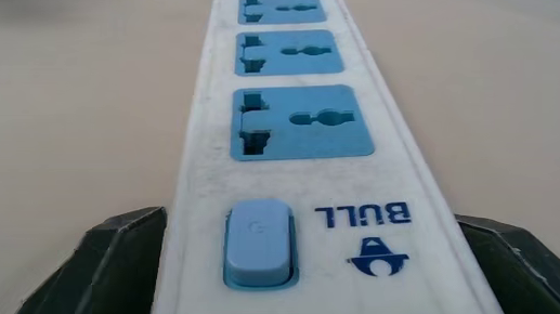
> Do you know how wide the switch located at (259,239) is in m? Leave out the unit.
0.010
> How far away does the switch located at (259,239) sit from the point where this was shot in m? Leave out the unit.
0.070
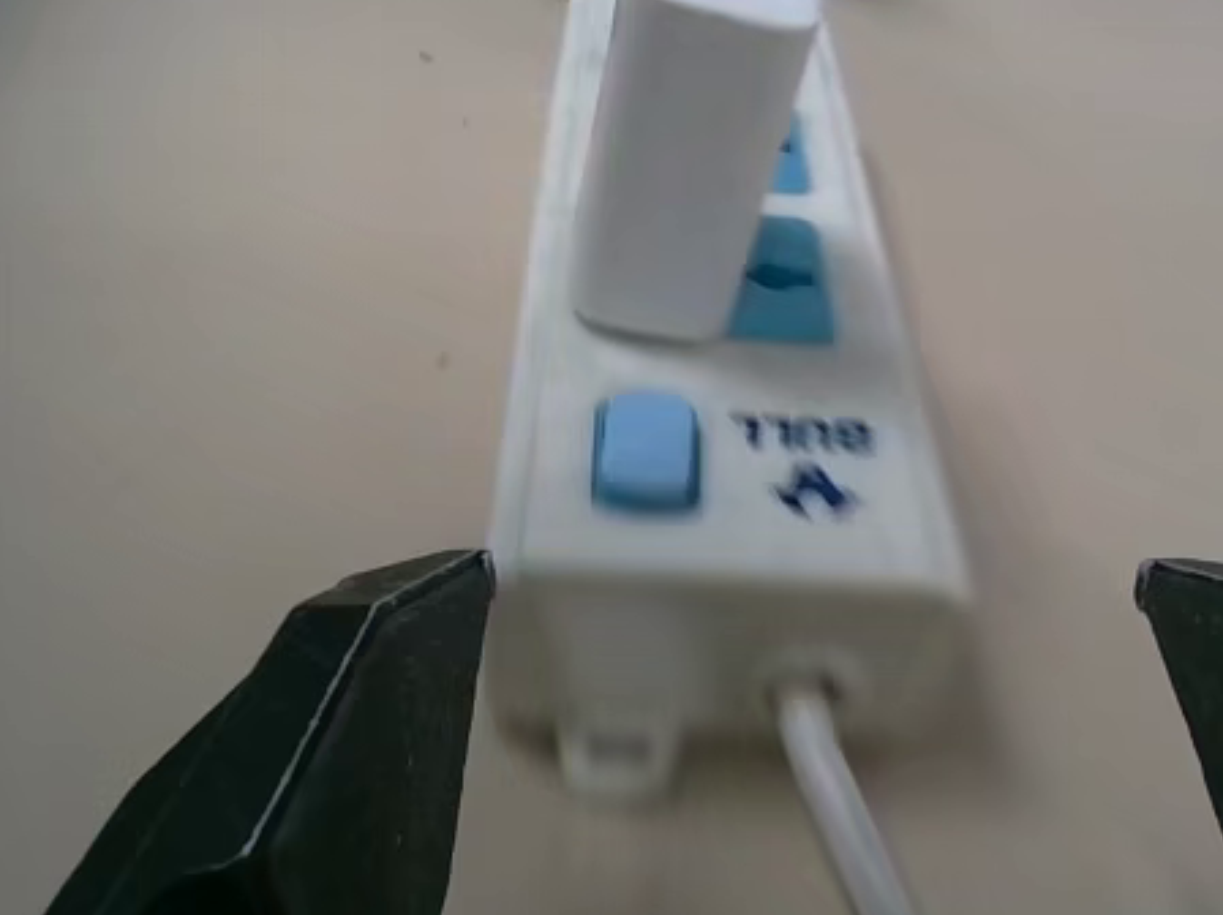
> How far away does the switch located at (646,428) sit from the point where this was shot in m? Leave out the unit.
0.131
